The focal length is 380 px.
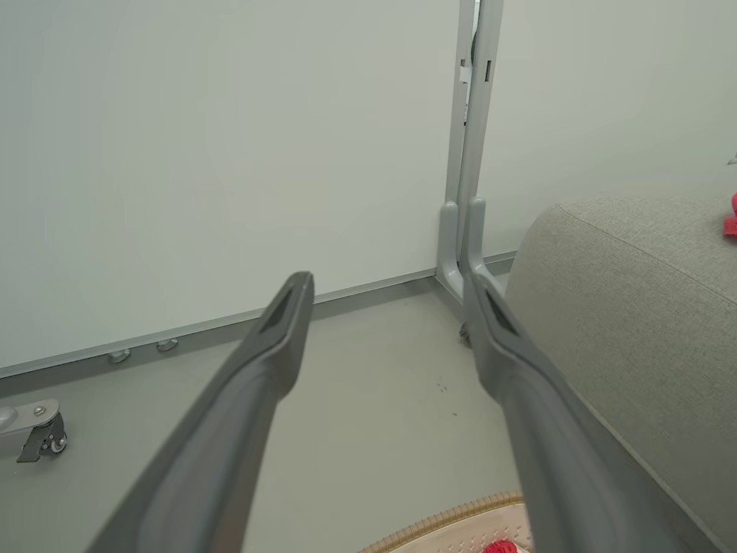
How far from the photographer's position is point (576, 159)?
32.70 inches

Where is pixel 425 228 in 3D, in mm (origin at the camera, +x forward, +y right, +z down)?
(779, 121, -101)

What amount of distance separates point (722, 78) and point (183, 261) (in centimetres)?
132.0

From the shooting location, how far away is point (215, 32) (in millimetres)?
487

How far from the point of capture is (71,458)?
0.568 m

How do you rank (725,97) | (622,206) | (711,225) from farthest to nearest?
(725,97) → (622,206) → (711,225)

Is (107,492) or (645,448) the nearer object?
(645,448)

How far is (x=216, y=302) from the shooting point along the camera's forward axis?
0.694 m

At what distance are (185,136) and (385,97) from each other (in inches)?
12.42

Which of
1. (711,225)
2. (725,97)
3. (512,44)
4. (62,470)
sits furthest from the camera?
(725,97)

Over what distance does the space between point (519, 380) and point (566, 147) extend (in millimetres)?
889

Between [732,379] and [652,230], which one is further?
[652,230]

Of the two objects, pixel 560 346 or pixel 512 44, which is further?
pixel 512 44

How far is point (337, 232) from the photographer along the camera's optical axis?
2.326 ft

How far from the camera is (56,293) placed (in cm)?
58.5

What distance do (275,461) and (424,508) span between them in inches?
8.74

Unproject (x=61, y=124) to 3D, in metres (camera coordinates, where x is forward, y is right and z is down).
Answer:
(0.477, -0.398, -0.198)

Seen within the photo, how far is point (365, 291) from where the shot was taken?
0.810 metres

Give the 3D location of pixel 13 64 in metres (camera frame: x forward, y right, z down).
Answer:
(0.429, -0.426, -0.254)

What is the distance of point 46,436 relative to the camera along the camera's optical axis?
54.4cm

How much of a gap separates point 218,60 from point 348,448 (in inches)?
23.20

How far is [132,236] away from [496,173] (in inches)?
26.65

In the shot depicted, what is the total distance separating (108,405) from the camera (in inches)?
25.46
